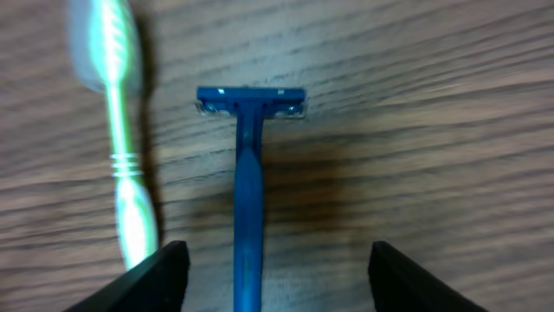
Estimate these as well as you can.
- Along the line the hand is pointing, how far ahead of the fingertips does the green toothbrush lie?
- approximately 29 mm
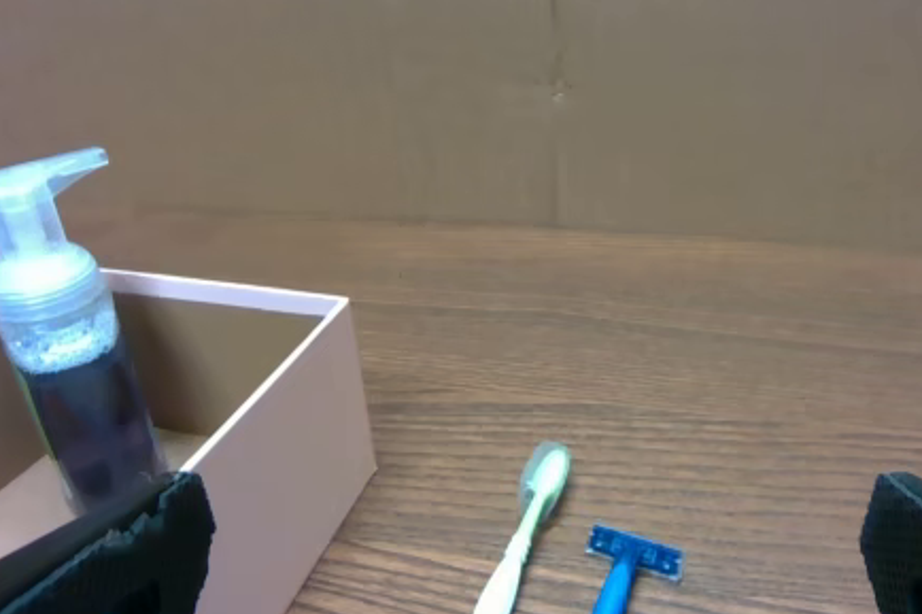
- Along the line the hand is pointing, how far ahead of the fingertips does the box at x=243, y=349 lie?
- approximately 223 mm
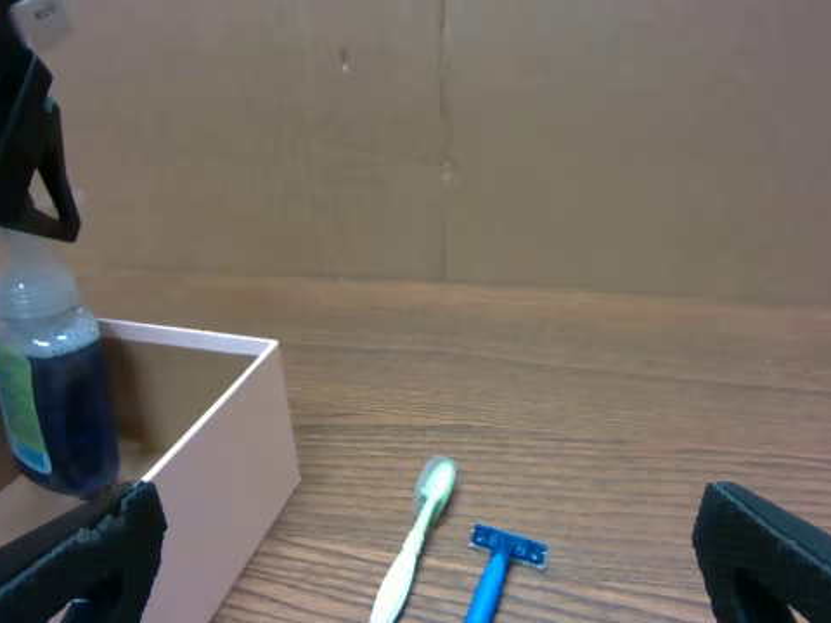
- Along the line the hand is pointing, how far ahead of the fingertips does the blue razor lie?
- approximately 147 mm
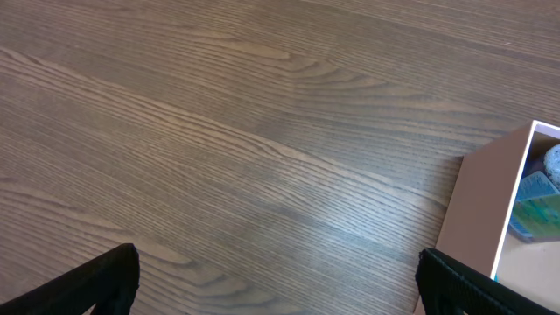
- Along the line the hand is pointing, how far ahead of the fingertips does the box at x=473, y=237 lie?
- approximately 115 mm
